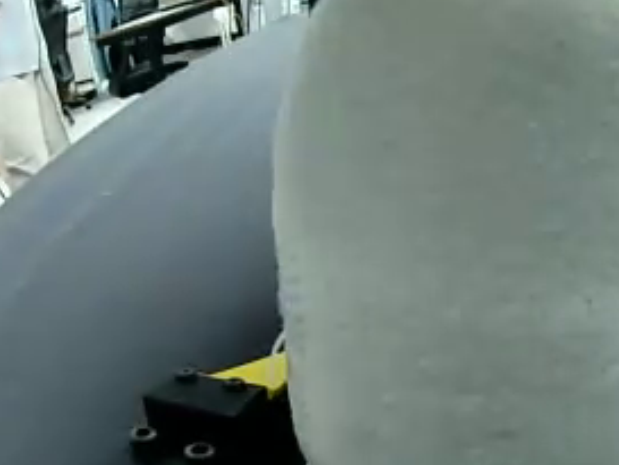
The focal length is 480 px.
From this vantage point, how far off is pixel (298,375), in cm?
7.3 centimetres.

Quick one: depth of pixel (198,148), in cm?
Estimated at 35.1 centimetres.

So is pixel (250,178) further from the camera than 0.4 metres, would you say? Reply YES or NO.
NO

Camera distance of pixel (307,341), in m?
Roughly 0.069 metres from the viewpoint.

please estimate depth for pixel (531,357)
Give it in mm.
52 millimetres.

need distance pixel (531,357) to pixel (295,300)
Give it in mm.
It comes to 34 millimetres.

